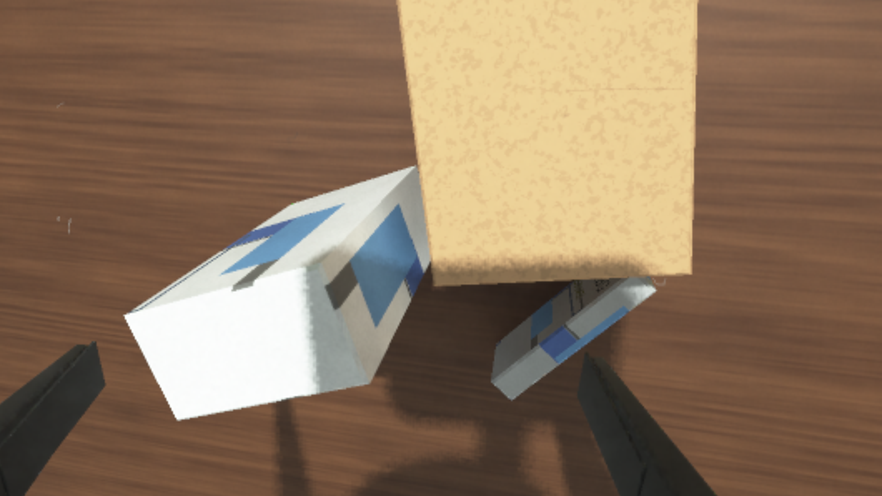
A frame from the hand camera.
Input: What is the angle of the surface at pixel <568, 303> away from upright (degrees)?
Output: 0°.
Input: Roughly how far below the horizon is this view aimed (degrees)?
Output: 69°.
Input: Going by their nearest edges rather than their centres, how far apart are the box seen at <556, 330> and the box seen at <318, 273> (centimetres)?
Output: 3.9cm.
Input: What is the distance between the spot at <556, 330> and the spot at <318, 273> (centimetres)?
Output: 8.8cm.
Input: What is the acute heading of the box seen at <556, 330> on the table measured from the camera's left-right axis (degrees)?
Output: 47°.
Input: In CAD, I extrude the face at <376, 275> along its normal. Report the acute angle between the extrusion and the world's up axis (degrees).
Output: 90°.
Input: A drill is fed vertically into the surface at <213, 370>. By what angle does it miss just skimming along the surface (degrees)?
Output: 90°.
